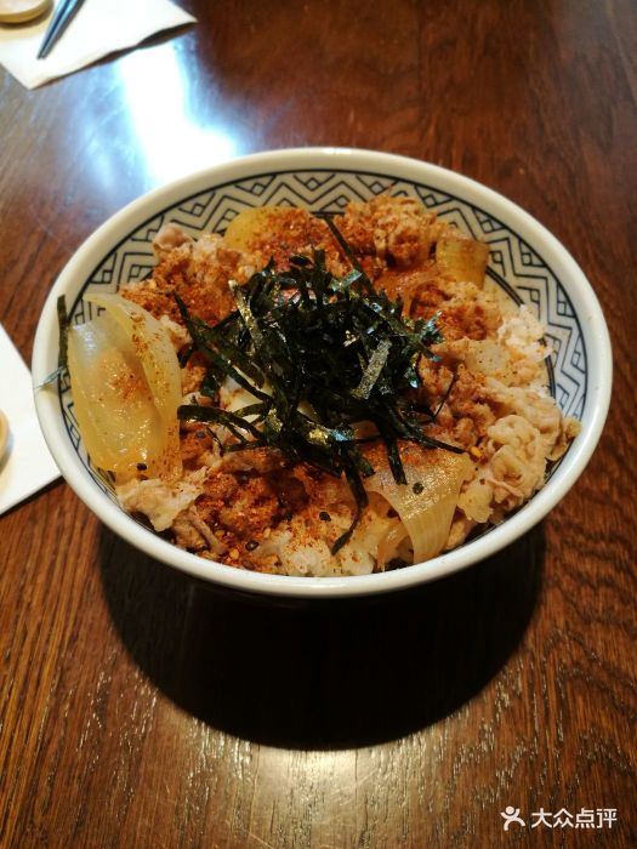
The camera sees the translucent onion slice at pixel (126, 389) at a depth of 0.266m.
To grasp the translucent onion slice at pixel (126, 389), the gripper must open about 0.030m.
